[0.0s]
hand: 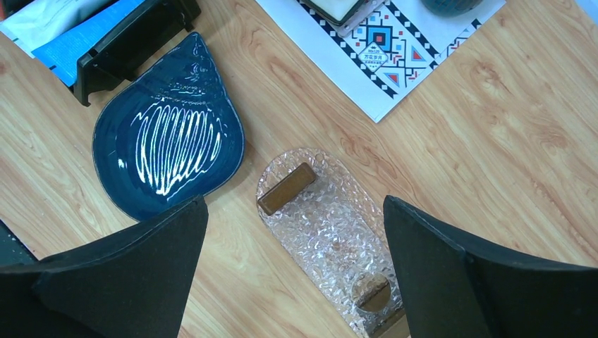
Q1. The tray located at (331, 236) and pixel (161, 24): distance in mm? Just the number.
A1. 298

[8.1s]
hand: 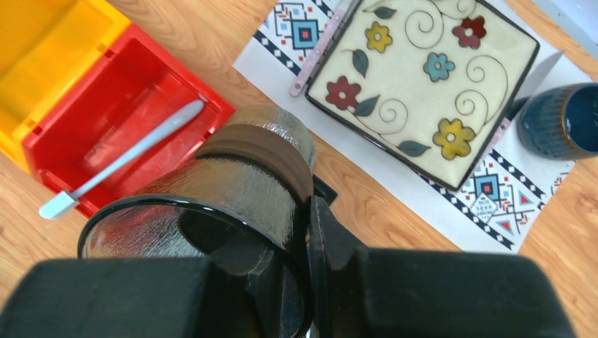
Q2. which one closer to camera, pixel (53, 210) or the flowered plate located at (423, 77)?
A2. pixel (53, 210)

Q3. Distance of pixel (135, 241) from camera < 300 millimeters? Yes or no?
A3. yes

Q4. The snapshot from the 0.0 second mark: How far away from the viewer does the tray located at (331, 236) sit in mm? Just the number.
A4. 346

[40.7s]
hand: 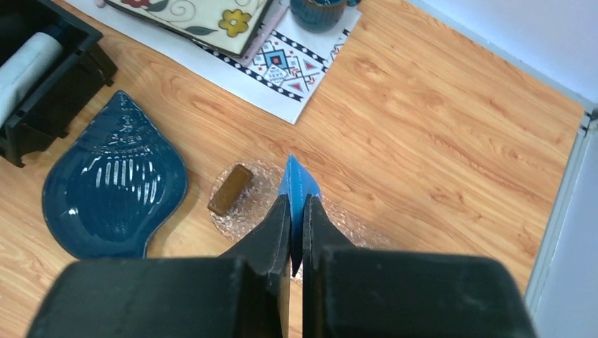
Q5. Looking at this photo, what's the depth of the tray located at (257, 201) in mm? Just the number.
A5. 402

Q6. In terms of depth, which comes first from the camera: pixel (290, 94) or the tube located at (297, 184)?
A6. tube located at (297, 184)

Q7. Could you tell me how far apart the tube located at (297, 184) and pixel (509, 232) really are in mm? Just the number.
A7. 467

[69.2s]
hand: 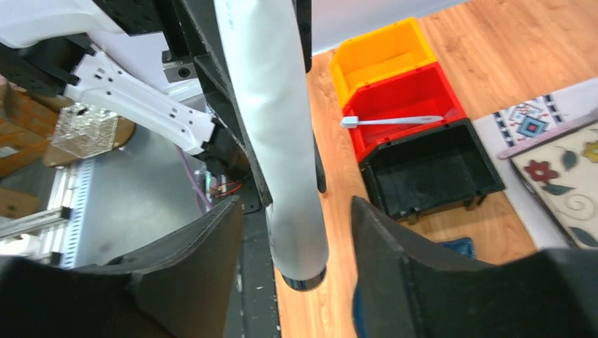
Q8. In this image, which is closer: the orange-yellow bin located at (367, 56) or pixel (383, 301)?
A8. pixel (383, 301)

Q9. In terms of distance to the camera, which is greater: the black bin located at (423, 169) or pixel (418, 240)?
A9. black bin located at (423, 169)

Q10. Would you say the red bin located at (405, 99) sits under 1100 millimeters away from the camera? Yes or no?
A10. yes

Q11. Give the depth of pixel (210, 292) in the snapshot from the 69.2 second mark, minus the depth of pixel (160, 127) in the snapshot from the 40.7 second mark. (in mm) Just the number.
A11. -316

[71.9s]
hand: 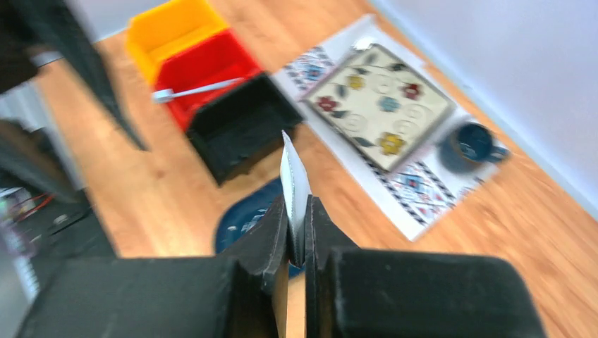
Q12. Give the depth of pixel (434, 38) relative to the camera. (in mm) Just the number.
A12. 646

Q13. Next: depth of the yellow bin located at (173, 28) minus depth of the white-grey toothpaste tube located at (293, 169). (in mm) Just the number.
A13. 511

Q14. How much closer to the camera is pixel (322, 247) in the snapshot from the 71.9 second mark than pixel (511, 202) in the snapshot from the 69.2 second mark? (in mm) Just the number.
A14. 371

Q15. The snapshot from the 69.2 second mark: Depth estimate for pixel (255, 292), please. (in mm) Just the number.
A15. 519

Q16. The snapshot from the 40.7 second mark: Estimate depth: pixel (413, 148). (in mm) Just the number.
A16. 455

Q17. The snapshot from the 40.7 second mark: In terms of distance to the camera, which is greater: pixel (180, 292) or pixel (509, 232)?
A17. pixel (509, 232)

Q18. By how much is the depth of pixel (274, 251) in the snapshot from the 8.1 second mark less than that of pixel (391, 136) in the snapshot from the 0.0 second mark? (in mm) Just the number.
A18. 280

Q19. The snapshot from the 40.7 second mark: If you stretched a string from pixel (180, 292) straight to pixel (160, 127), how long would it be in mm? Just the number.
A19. 423

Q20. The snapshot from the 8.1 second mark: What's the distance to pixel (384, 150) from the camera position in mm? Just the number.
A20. 338

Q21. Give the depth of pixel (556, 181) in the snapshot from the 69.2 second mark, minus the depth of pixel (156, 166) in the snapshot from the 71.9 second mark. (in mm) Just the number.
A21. -103

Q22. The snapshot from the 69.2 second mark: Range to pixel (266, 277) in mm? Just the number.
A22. 525

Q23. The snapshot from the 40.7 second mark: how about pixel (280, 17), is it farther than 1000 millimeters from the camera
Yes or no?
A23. no

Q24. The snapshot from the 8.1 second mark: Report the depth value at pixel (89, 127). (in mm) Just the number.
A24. 299

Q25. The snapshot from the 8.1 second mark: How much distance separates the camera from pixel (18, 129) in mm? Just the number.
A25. 255

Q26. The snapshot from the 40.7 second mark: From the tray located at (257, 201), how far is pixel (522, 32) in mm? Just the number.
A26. 512

